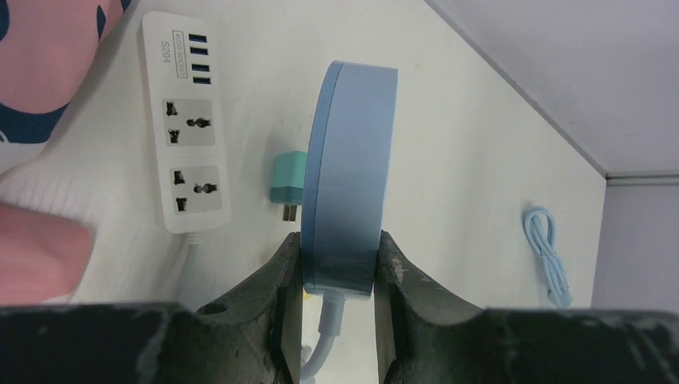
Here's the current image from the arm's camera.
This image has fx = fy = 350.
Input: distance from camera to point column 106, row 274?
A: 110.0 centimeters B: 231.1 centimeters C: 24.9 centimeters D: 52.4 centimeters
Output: C
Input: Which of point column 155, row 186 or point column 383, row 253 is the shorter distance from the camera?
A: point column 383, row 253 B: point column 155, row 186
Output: A
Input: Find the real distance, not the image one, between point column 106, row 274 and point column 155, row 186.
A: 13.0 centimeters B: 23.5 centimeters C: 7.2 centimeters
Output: C
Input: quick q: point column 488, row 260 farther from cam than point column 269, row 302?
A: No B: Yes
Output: B
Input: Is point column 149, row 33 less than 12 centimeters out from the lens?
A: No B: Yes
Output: A
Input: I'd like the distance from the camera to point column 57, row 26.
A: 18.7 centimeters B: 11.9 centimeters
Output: A
